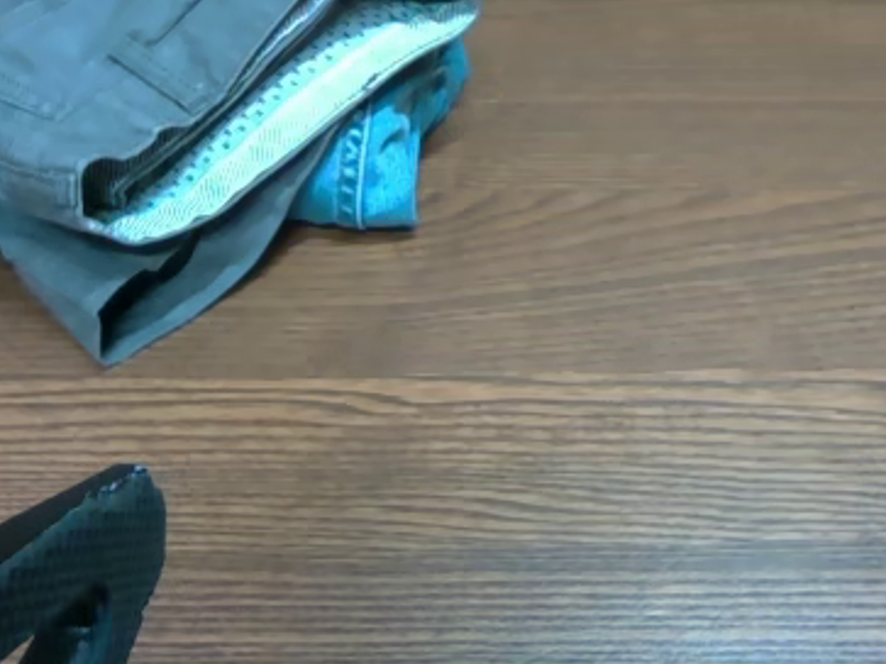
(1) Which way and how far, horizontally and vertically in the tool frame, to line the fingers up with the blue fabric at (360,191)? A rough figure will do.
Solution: left: 8 cm, down: 7 cm
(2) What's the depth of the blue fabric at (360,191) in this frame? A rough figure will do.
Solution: ~36 cm
